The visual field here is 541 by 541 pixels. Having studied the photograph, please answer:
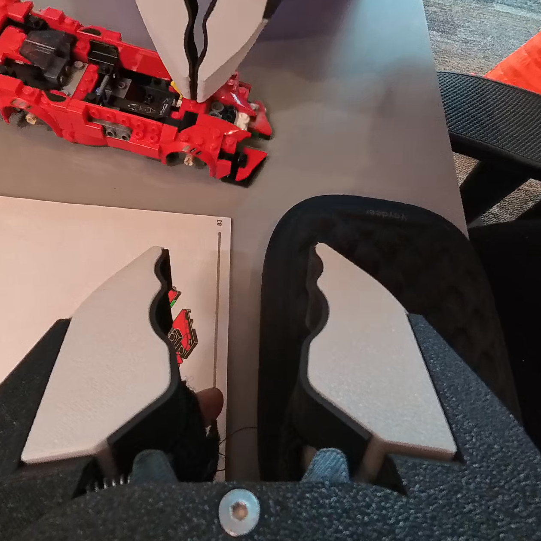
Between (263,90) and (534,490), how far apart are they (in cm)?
24.7

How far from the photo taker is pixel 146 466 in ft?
0.19

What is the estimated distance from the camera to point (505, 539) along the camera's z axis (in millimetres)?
53

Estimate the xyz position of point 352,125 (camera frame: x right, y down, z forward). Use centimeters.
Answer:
(5.5, -10.2, 24.9)

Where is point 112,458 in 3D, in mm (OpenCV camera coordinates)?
(-29, 34, 61)

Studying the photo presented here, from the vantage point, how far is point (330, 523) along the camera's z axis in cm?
4.9

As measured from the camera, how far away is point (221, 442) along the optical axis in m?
0.15

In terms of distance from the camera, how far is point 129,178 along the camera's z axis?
0.19 metres

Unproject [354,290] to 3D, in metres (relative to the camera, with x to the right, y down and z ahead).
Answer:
(0.023, 0.006, 0.103)

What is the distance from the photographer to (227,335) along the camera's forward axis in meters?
0.17

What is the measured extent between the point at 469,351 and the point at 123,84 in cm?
24.3

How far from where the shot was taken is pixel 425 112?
27.0cm

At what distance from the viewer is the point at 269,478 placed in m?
0.15

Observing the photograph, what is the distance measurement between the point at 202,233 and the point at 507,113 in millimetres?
326

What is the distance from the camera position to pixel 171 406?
2.76 inches
